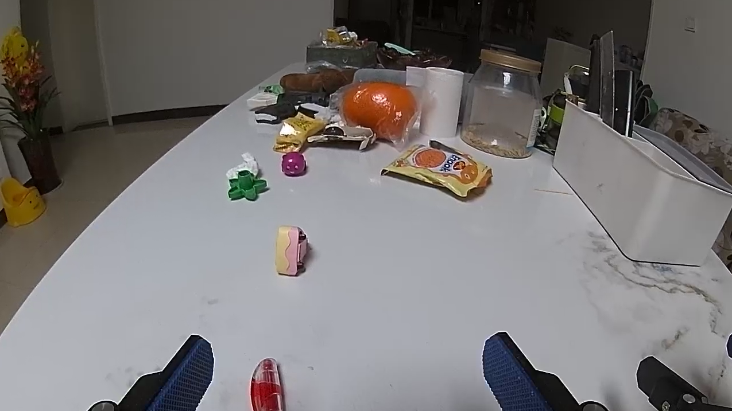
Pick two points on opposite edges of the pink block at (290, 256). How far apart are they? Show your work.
Real span ≈ 3.6 cm
Endpoints: (290, 276), (292, 226)
Apparent span = √((292 - 290)² + (276 - 226)²) = 50 px
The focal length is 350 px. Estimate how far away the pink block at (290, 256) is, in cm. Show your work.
Depth = focal length × real span / apparent span = 350 × 3.6 / 50 = 25.2 cm
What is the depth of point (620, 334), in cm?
20.3
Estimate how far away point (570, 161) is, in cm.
39.3
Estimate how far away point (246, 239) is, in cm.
28.3
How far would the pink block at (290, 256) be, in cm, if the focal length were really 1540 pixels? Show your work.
Depth = focal length × real span / apparent span = 1540 × 3.6 / 50 = 110.9 cm
